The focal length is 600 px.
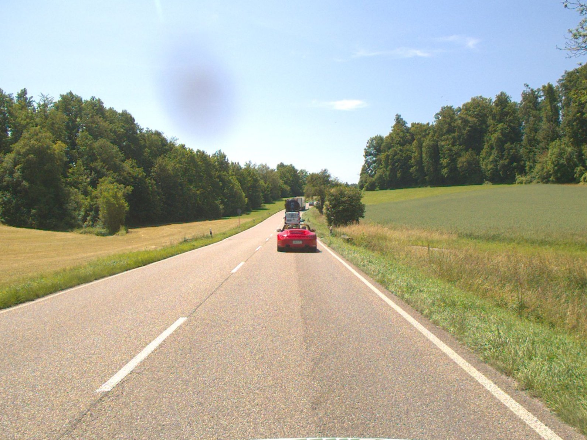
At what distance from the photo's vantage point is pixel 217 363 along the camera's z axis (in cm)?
654

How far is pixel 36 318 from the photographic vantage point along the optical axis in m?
10.2

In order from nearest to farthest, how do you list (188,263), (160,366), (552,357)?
(552,357) → (160,366) → (188,263)

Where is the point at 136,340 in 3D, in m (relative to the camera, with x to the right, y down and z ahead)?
(-2.06, 1.51, 7.91)

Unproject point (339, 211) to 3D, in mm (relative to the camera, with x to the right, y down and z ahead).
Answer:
(5884, -1028, 76087)

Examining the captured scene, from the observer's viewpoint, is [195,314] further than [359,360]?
Yes

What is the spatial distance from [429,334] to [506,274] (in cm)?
1337

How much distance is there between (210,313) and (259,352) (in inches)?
126

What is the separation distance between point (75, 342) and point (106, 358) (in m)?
1.28

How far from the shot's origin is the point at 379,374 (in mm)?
6010

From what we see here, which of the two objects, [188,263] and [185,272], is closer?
[185,272]

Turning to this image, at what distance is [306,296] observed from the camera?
39.7ft

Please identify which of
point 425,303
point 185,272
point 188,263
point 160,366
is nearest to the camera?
point 160,366

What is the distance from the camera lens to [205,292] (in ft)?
42.8

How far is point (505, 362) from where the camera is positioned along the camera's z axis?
6243 mm

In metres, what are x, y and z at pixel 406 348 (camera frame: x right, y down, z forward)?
(1.37, 1.49, 7.23)

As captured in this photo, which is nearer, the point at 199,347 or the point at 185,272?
the point at 199,347

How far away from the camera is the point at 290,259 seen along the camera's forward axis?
23.2 metres

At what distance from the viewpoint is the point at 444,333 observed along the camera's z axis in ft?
27.2

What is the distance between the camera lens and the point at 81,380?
19.9 feet

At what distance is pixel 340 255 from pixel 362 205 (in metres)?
51.6

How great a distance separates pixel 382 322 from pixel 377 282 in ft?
19.9

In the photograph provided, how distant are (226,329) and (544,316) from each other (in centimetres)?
771
